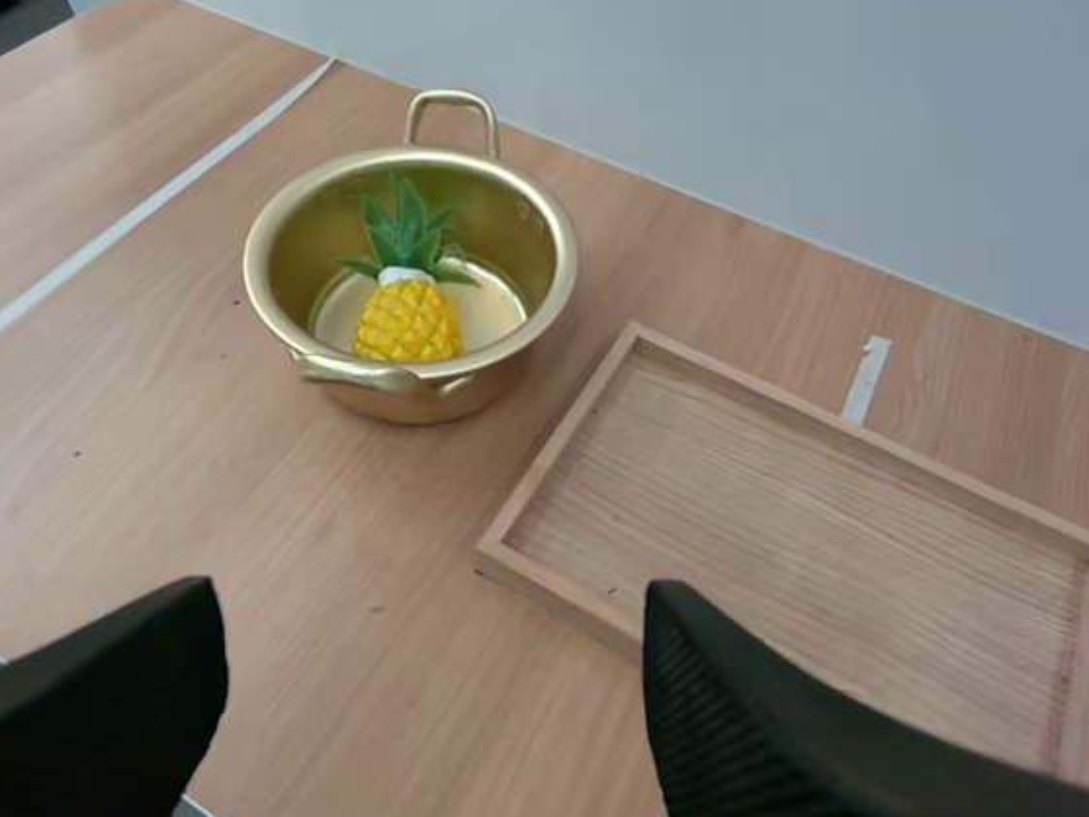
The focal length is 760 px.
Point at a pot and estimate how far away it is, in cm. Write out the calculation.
Location: (511, 225)
Edge pixels: (337, 159), (504, 393)
Size in the image = √((504 − 337)² + (393 − 159)²) = 287 px
True size ≈ 16.0 cm
Distance = focal length × true size / size in the image = 760 × 16.0 / 287 = 42.4 cm
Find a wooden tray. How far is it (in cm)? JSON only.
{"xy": [937, 597], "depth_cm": 35.0}
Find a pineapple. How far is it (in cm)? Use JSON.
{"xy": [407, 323], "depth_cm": 36.7}
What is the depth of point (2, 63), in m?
0.57
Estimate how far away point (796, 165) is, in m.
0.47
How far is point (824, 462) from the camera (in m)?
0.39
